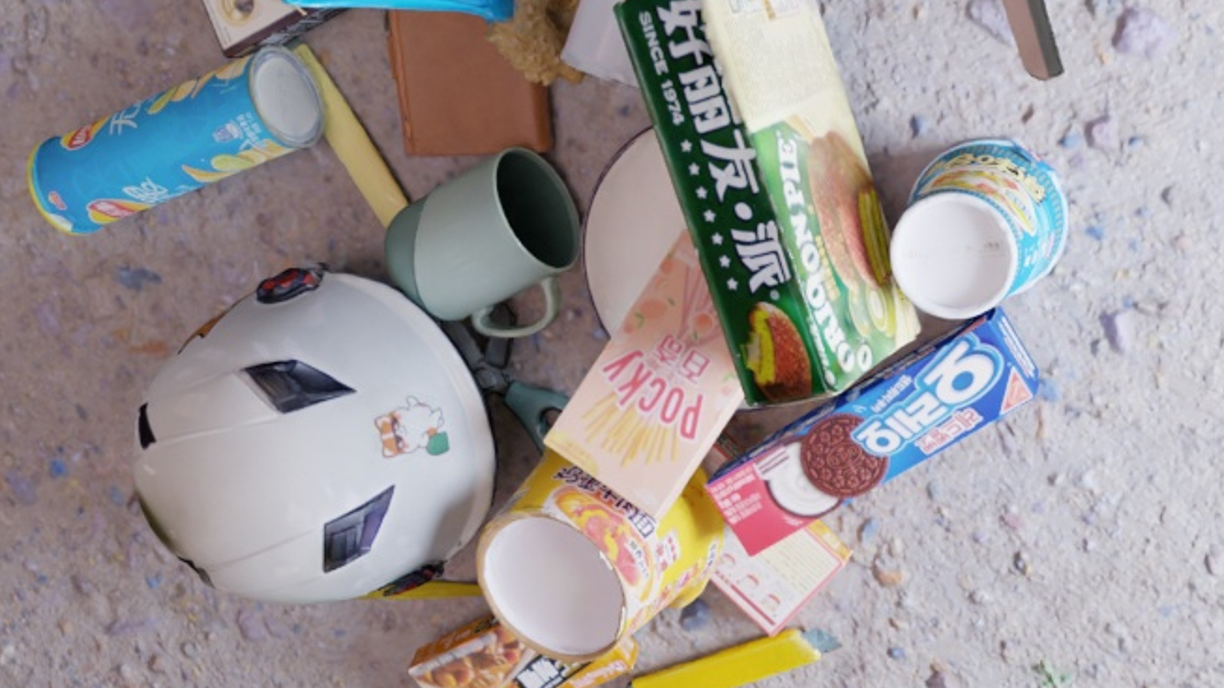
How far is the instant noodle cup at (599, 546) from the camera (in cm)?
109.1
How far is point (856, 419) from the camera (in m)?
1.020
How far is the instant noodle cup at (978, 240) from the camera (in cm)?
98.1
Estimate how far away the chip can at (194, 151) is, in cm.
116.3
